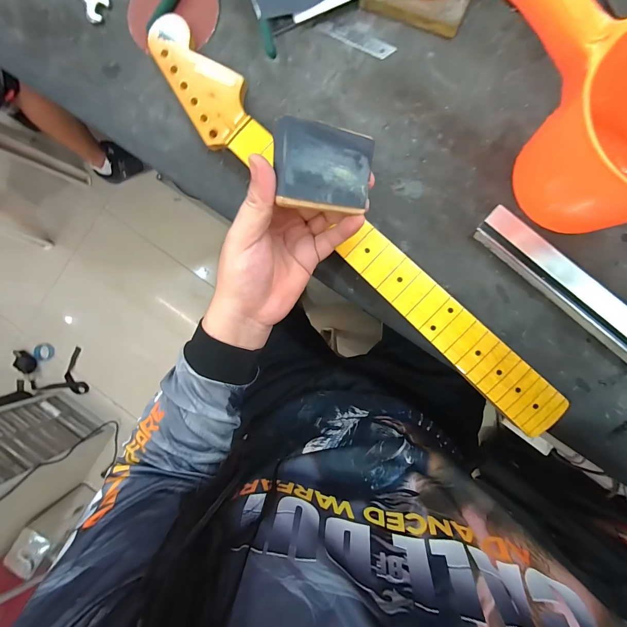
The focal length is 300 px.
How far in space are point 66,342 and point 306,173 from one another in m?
1.446

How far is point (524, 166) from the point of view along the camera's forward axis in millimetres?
327

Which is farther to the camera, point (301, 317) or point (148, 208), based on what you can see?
point (148, 208)

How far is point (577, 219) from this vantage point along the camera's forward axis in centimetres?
31.0

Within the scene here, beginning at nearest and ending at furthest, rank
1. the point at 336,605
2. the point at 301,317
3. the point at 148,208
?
the point at 336,605
the point at 301,317
the point at 148,208

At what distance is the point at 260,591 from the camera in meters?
0.196

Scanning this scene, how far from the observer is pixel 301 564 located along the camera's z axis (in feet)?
0.696

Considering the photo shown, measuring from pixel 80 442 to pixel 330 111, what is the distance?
1.295 m

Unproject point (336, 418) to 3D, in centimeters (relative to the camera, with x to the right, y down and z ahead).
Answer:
(3.1, 14.0, 40.1)

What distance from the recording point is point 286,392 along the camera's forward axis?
20.74 inches

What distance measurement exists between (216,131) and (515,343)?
43.5 cm

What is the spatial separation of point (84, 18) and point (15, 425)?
46.17 inches

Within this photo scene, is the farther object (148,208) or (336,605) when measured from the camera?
(148,208)

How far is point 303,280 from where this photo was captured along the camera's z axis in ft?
0.996

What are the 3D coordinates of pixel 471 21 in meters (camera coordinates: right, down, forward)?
(0.185, -0.343, 0.353)

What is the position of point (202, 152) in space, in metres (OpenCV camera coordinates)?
(-0.140, -0.204, 0.380)

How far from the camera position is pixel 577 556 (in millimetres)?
694

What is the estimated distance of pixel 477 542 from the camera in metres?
0.252

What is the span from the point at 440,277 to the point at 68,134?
1.244 metres

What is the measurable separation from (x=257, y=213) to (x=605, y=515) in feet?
3.208

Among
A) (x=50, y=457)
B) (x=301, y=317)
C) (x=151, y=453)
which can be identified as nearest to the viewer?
(x=151, y=453)

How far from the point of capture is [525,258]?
1.097 ft

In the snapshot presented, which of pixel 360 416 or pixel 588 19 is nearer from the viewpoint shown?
pixel 588 19
